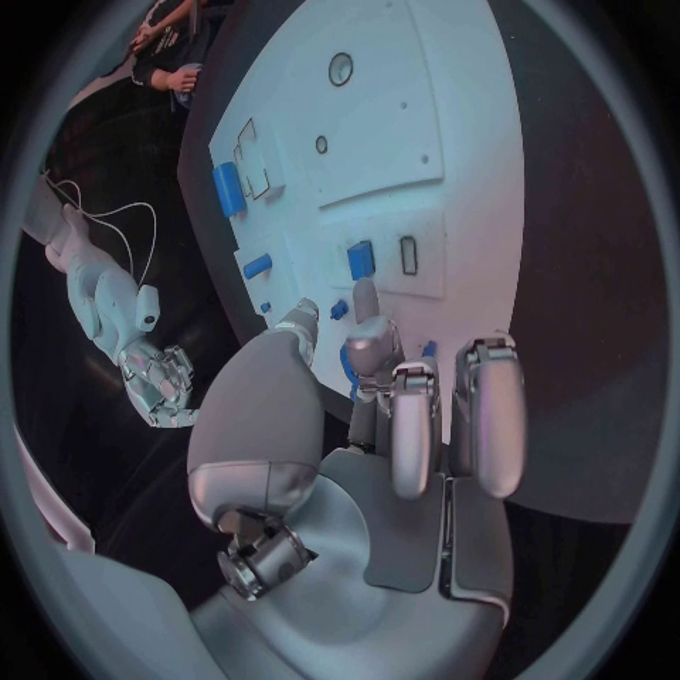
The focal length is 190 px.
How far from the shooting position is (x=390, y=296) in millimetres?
176

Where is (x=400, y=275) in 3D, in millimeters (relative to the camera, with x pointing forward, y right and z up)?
(152, 45, 43)

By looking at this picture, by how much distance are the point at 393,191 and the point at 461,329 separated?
4.10 inches

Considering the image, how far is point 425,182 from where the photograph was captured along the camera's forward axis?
0.108 m

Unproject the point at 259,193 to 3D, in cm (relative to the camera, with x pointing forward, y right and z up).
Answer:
(17.9, -9.4, 13.1)

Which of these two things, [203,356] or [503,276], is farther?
[203,356]

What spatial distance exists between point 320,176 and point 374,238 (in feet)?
0.215

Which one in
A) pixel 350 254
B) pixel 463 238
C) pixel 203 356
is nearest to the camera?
pixel 463 238

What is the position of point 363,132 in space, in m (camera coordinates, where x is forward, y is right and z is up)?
(0.106, 0.013, 0.118)

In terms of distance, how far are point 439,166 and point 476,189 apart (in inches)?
1.03

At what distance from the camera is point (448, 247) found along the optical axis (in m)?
0.121

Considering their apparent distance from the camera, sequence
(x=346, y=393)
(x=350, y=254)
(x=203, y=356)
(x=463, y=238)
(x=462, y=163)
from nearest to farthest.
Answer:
(x=462, y=163), (x=463, y=238), (x=350, y=254), (x=346, y=393), (x=203, y=356)

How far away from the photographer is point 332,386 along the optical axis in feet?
1.086

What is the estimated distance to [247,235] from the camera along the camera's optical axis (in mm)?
275

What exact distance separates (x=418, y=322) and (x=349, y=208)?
10.2 cm

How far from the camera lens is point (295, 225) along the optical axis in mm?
203

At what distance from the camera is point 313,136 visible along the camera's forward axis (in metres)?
0.127

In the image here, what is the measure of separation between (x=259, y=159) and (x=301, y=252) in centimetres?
9.9

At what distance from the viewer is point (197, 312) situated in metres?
0.867

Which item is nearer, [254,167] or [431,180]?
[431,180]

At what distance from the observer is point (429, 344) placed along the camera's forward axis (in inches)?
6.55

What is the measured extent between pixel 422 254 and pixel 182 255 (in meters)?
1.073

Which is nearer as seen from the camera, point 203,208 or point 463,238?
point 463,238
